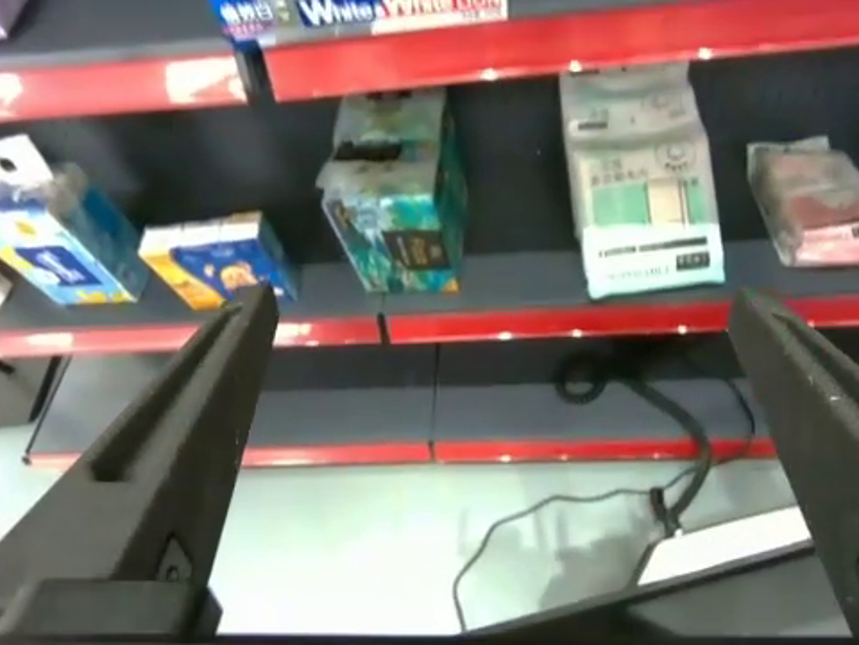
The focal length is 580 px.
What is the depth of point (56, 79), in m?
0.477
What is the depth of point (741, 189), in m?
0.839
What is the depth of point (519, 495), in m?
1.156
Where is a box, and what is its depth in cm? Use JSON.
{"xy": [215, 257], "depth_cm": 72.2}
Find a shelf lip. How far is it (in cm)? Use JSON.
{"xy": [716, 27], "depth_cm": 41.8}
